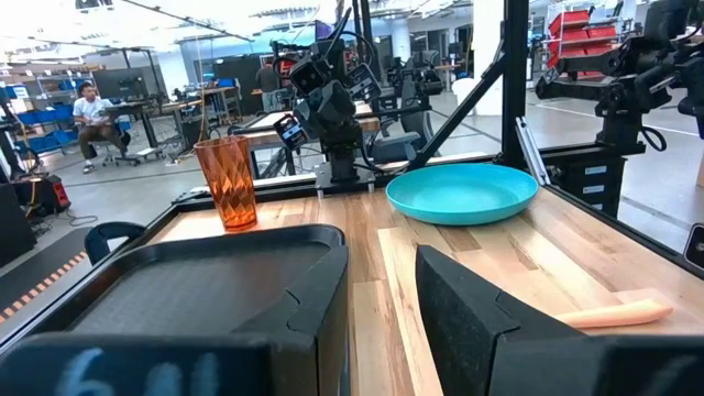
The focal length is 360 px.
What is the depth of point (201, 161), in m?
0.602
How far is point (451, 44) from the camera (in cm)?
505.0
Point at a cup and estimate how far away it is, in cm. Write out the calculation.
Location: (223, 153)
Endpoints: (210, 187), (252, 180)
Apparent span = sqrt((252 - 210)^2 + (187 - 180)^2) = 43 px
True span ≈ 7.3 cm
Depth = focal length * true span / apparent span = 360 * 7.3 / 43 = 61.1 cm
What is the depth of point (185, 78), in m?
5.066
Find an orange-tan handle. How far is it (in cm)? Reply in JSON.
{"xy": [639, 312], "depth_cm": 31.9}
